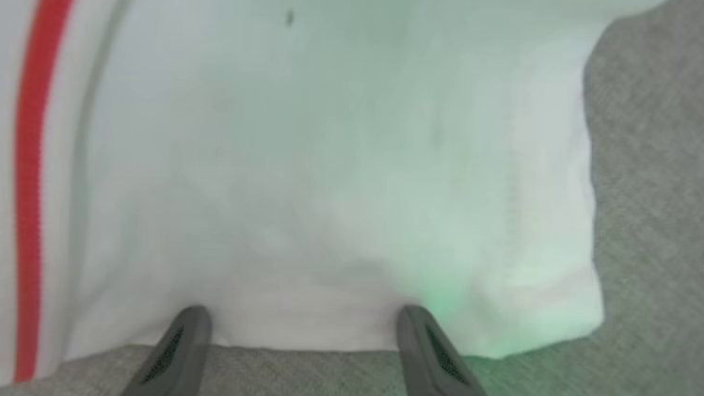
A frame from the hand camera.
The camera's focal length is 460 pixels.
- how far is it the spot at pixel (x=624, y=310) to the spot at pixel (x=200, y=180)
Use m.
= 0.108
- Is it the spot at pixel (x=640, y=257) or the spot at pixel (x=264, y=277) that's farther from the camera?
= spot at pixel (x=640, y=257)
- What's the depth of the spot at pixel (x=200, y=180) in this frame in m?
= 0.092
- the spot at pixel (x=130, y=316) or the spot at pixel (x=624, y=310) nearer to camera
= spot at pixel (x=130, y=316)
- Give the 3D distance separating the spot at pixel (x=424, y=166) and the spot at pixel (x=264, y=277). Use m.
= 0.041
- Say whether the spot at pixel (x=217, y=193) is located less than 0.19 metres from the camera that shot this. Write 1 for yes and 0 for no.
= 1
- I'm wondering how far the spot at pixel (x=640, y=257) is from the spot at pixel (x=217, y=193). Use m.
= 0.105
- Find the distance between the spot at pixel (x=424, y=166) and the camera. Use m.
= 0.100
